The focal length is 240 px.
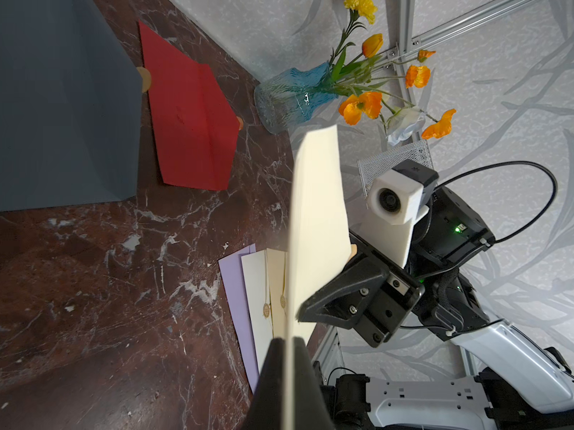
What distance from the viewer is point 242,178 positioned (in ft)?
1.642

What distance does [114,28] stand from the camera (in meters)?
0.303

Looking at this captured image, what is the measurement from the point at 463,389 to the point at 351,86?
58.8 centimetres

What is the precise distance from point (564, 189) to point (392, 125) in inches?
19.10

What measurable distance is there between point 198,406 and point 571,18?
108.4cm

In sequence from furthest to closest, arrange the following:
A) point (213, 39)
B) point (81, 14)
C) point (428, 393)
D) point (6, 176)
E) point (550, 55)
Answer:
1. point (550, 55)
2. point (213, 39)
3. point (428, 393)
4. point (81, 14)
5. point (6, 176)

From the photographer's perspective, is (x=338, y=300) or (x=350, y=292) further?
(x=338, y=300)

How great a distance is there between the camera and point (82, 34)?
0.260 m

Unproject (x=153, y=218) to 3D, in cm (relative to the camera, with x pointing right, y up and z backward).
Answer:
(-16.7, -0.4, -30.1)

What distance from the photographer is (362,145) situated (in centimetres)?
79.4

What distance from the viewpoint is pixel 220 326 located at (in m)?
0.368

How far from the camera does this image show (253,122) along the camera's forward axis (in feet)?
1.943

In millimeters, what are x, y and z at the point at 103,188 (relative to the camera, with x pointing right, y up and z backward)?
(-194, 26, -255)

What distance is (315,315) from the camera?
19.1 cm

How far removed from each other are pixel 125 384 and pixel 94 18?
35.5 centimetres

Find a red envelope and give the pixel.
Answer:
(191, 123)

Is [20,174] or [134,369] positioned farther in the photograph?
[134,369]

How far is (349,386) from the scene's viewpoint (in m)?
0.498
